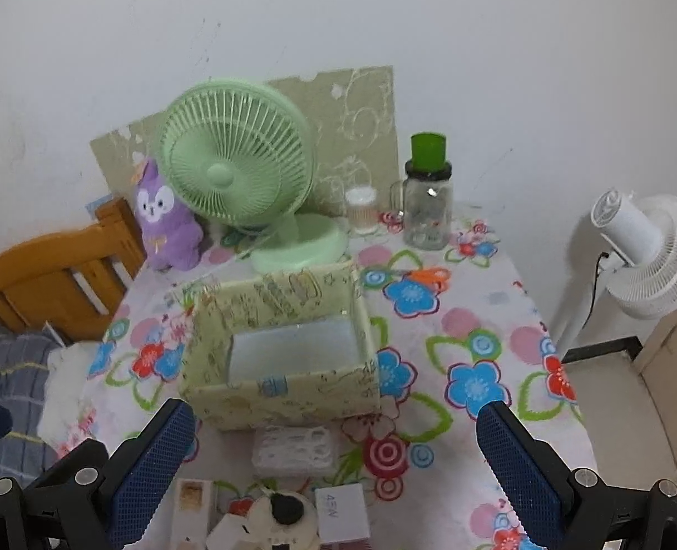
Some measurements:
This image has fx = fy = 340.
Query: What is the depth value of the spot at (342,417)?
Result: 0.346 metres.
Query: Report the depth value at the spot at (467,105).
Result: 0.530 metres.
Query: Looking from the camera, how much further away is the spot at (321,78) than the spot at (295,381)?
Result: 0.215 metres.
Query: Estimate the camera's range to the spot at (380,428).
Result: 0.341 metres.
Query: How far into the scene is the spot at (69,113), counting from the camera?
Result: 0.476 metres.
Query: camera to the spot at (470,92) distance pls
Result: 0.514 metres.
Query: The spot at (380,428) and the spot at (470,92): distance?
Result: 0.553 metres.
